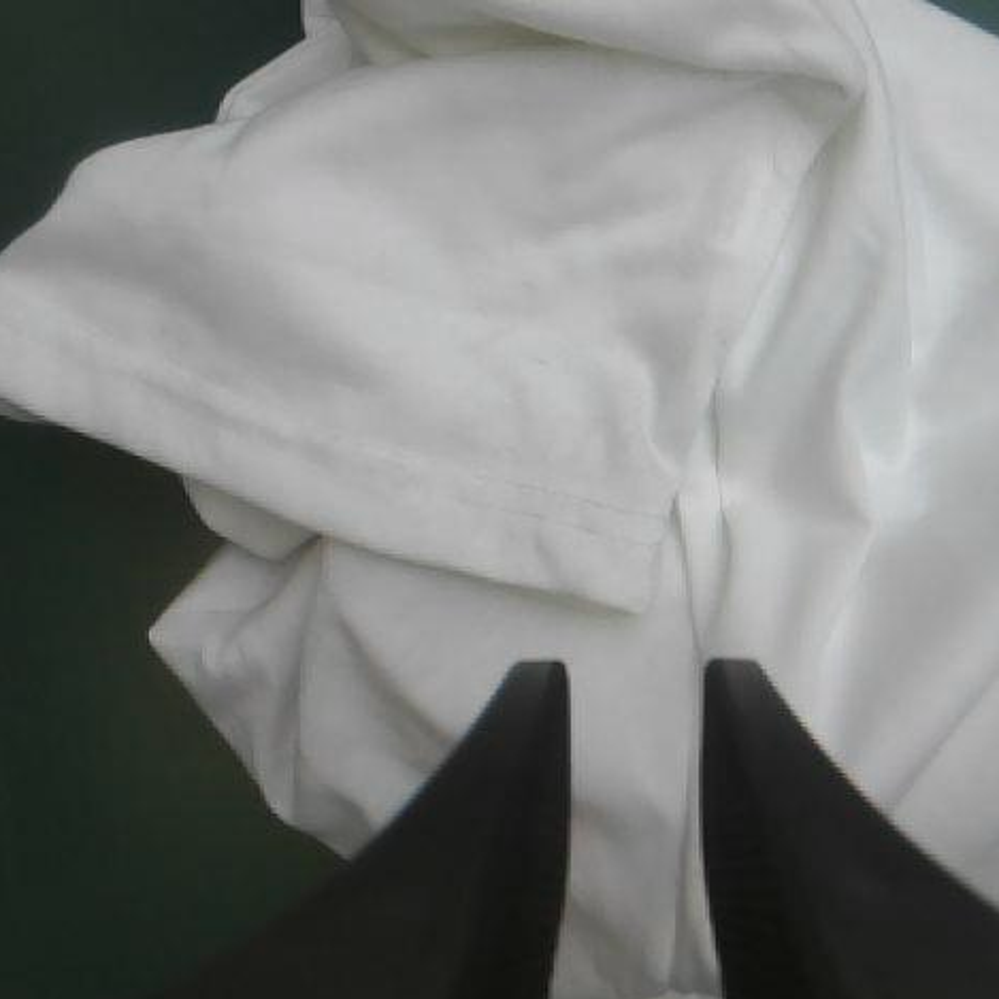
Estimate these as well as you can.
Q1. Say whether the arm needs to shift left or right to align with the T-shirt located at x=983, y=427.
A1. right

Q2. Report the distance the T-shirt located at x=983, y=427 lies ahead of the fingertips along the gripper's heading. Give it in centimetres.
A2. 12.5cm

